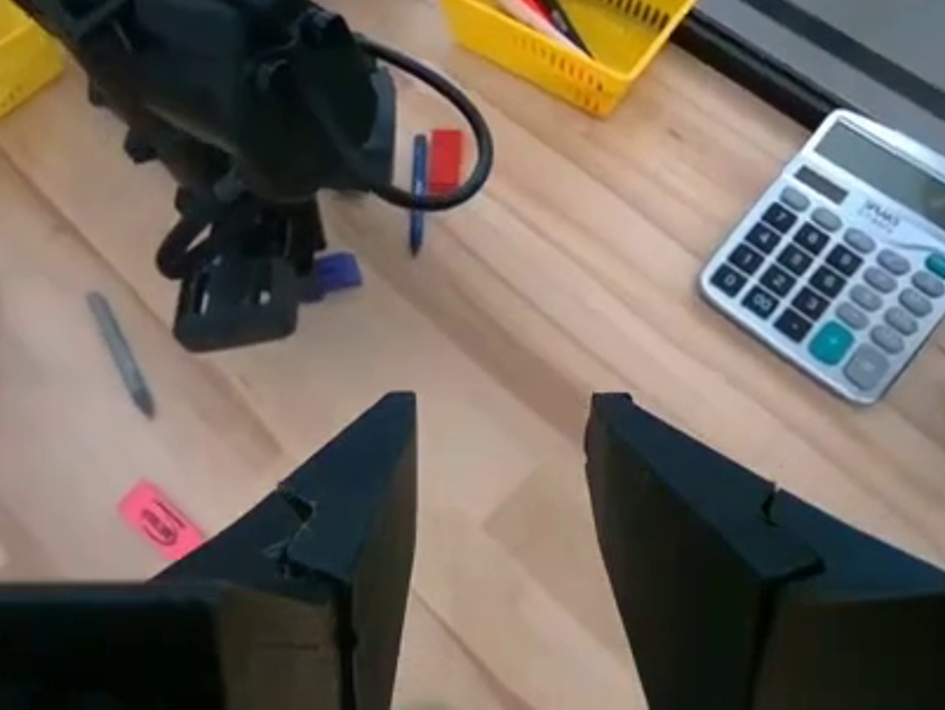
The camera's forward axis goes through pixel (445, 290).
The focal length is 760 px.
Operator: Using the camera axes x right, y down, z forward, what are the x, y, z coordinates of the grey calculator in cm?
Robot: 23.0, -1.1, 43.6
Operator: Can you work out the 3D position of the red eraser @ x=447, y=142 relative to the camera? Please use x right, y down, z forward and give the numbers in cm.
Robot: 0.7, -9.9, 50.3
